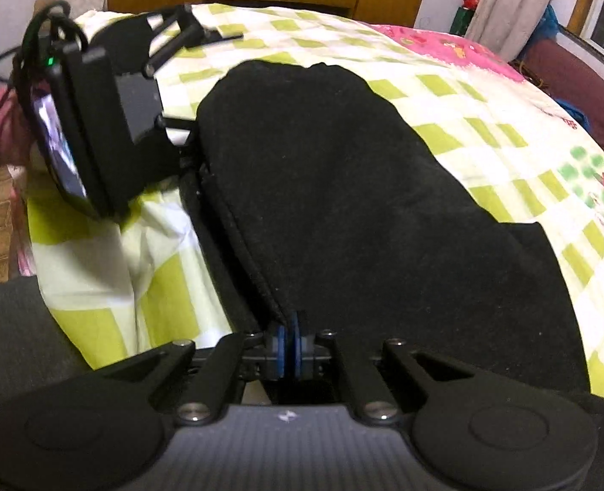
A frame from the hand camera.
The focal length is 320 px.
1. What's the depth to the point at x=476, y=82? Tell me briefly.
The point at x=476, y=82 sits 55.0 centimeters from the camera.
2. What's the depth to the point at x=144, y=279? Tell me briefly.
The point at x=144, y=279 sits 17.4 centimeters from the camera.
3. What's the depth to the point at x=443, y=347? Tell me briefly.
The point at x=443, y=347 sits 15.5 centimeters from the camera.
